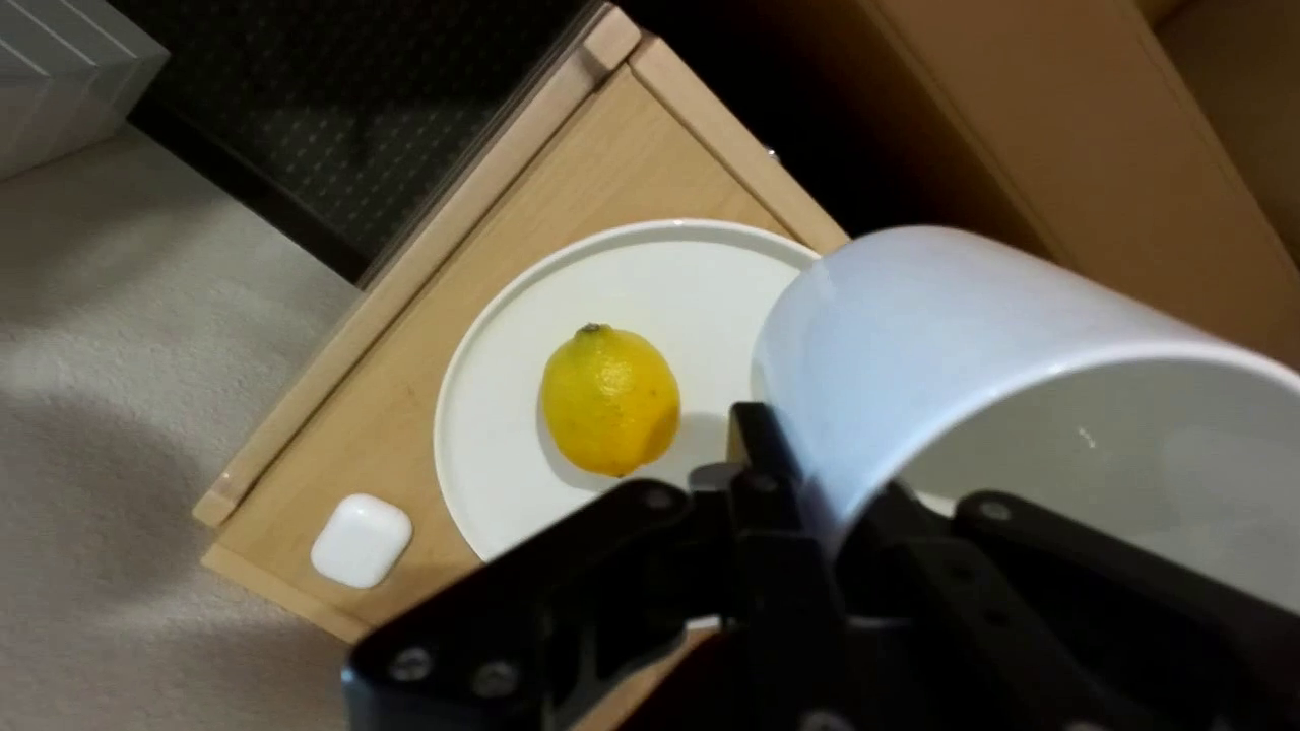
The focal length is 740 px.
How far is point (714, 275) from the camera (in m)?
0.373
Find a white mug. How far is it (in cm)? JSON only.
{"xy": [963, 374], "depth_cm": 11.9}
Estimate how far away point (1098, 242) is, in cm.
43.9
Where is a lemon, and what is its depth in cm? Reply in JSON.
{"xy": [611, 399], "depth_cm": 34.0}
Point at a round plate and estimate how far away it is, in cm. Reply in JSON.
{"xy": [678, 280], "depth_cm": 37.4}
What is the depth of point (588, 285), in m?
0.373
